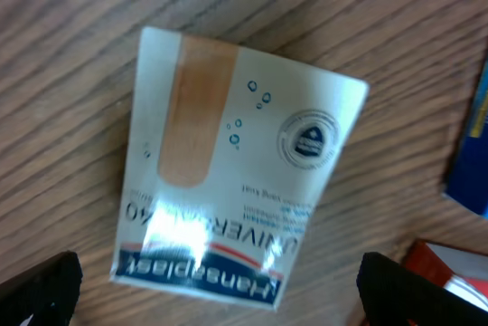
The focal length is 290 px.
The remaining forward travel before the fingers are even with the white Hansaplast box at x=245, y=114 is 1.2 in.
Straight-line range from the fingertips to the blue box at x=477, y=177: 5.1 in.
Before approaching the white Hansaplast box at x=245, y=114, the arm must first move 0.4 in to the right and 1.7 in up.
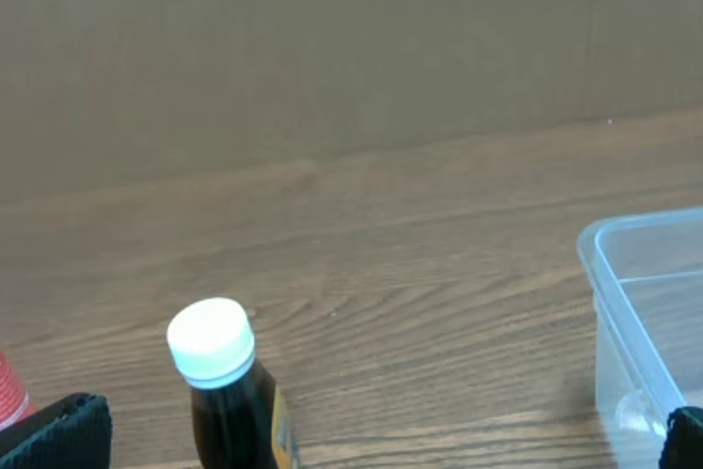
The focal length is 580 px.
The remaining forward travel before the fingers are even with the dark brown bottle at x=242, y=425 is 3.7 in.
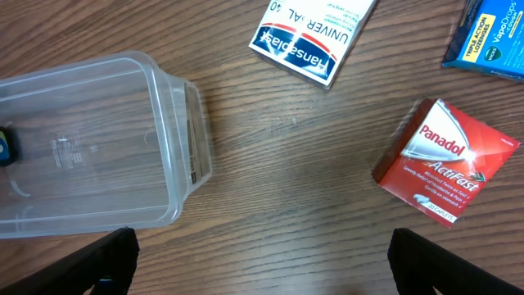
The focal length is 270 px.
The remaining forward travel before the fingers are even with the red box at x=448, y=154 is 4.8 in.
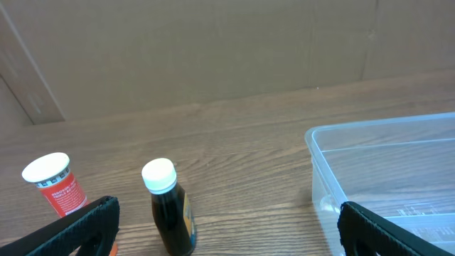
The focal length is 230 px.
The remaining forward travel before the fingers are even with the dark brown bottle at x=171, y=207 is 3.7 in.
